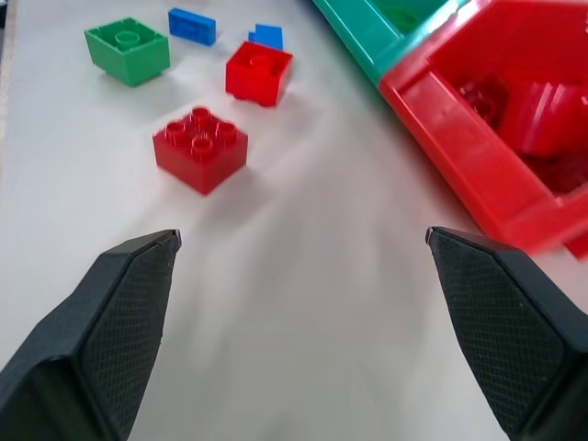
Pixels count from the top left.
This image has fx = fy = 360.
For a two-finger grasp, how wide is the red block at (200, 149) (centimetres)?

around 4 centimetres

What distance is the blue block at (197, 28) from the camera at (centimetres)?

around 25 centimetres

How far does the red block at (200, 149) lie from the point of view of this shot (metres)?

around 0.16 metres

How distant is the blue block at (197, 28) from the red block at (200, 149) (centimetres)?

around 14 centimetres

